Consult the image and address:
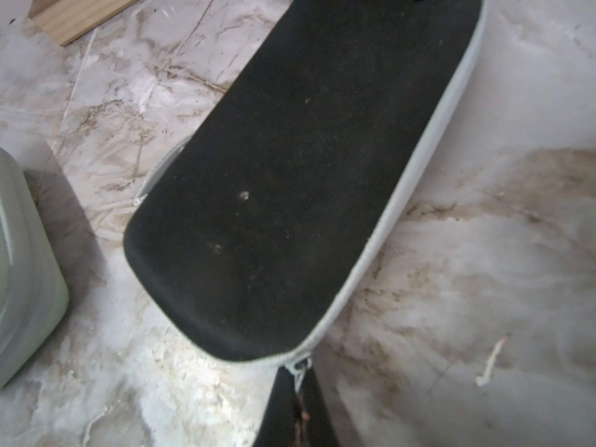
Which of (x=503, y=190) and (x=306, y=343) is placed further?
(x=503, y=190)

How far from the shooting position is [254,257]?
92 mm

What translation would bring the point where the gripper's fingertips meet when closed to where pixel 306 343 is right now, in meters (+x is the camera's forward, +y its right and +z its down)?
(-0.016, 0.003, -0.014)

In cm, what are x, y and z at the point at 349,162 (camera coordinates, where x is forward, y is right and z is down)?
(9.5, 1.9, -2.2)

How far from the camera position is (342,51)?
11.8 centimetres

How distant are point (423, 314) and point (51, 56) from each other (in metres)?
0.411

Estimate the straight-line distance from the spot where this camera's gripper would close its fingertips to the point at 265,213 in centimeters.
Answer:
5.5

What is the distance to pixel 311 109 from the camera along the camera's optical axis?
0.363ft

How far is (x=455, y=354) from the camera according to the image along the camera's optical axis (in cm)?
8.7

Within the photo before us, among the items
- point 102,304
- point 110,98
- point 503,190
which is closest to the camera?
point 503,190

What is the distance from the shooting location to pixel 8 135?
23.5 cm

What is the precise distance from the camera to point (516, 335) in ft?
0.278

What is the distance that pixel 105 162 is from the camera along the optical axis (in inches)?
7.05

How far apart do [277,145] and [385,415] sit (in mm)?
103

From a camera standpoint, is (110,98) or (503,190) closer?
(503,190)

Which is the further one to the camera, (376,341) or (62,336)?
(62,336)

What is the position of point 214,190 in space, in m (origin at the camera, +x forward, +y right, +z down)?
(0.109, -0.037, -0.014)

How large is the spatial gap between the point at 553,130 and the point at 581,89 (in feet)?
0.073

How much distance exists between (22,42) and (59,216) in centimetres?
30.7

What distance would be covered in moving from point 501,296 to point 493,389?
0.028 metres

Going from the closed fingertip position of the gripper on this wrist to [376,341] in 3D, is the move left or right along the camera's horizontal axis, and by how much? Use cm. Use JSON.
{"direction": "right", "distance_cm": 3.0}

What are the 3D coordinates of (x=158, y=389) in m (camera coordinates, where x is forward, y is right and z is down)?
(0.112, -0.063, 0.069)

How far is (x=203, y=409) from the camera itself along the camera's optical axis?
104 mm

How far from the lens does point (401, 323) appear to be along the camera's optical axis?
95 mm

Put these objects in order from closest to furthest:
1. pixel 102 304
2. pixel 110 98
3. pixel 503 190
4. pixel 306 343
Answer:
pixel 306 343
pixel 503 190
pixel 102 304
pixel 110 98

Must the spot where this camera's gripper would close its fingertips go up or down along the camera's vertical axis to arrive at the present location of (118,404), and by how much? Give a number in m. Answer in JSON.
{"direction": "down", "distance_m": 0.028}

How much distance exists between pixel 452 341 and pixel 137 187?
0.184 metres
